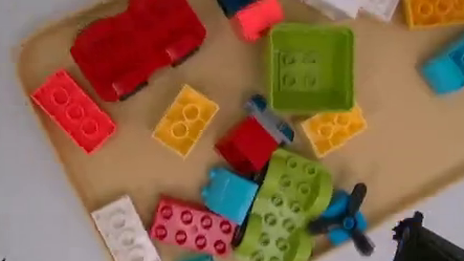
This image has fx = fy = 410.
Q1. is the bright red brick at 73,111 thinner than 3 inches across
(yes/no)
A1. Yes.

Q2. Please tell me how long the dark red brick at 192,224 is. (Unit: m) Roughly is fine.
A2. About 0.06 meters.

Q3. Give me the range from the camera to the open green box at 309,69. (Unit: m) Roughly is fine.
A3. About 0.32 meters.

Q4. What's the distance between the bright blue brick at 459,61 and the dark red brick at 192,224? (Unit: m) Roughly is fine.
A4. About 0.26 meters.

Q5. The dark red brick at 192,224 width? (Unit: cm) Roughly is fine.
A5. About 4 centimeters.

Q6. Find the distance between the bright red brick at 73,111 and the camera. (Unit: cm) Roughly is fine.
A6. About 31 centimeters.

